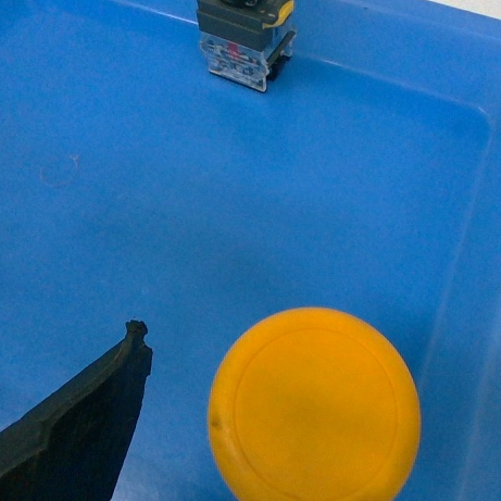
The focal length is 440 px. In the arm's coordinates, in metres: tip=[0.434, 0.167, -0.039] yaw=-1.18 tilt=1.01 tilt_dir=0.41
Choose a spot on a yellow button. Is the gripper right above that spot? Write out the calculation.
Yellow button: pixel (314, 404)
Going straight down, the gripper lands at: (324, 349)
Gap right in the image ≈ -0.003 m
Gap up in the image ≈ -0.015 m
Image right, in the arm's axes = (cos(yaw), sin(yaw)) = (cos(-1.18), sin(-1.18)) = (0.381, -0.925)
Image up, in the arm's axes = (-sin(yaw), cos(yaw)) = (0.925, 0.381)
Move = gap right × image right + gap up × image up = -0.003 × (0.381, -0.925) + (-0.015) × (0.925, 0.381) = (-0.015, -0.003) m
Goal = tip + move = (0.434, 0.167) + (-0.015, -0.003) = (0.419, 0.164) m
Distance to move = √((-0.015)² + (-0.003)²) = 0.015 m
Lined up (within 0.02 m)? 0.015 < 0.02, so yes
